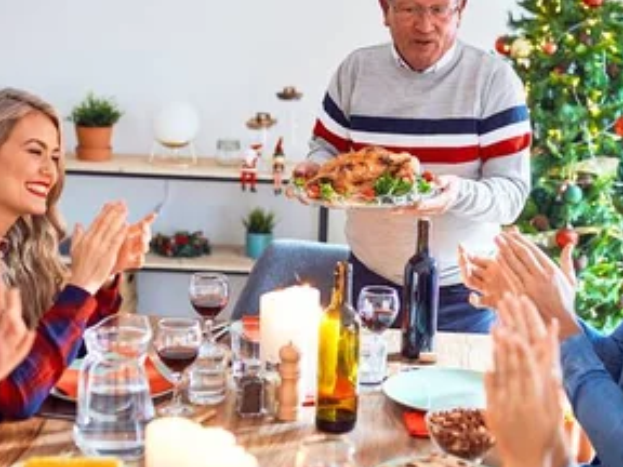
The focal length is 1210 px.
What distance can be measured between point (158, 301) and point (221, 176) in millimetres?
830

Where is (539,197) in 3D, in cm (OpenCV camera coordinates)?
(85, -13, 448)

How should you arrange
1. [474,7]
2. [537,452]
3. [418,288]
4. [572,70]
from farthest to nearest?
[474,7] > [572,70] > [418,288] > [537,452]

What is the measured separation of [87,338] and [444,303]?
1.31m

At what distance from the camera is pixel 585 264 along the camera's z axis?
4.52 m

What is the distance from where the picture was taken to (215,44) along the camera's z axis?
17.6ft

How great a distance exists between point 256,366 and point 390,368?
320 millimetres

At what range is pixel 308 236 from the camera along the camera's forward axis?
5477 mm

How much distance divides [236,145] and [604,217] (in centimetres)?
168

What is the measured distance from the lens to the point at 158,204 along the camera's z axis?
5.56 meters

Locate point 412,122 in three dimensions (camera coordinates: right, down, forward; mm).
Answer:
(273, -301, 3269)

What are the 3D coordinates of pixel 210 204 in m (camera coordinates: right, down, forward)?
(-0.45, -0.13, 5.52)

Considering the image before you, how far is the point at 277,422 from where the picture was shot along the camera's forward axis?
2114 mm

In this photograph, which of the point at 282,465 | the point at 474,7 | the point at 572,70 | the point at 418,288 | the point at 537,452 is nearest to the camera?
the point at 537,452

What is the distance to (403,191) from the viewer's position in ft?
9.60

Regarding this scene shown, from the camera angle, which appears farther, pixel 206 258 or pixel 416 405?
pixel 206 258

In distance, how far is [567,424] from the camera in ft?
7.97

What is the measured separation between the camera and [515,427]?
148cm

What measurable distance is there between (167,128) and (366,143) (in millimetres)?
2008

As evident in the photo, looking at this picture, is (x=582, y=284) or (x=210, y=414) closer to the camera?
(x=210, y=414)

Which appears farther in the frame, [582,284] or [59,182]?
[582,284]

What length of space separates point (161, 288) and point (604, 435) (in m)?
3.81

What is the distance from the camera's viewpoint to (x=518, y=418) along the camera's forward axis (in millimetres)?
1482
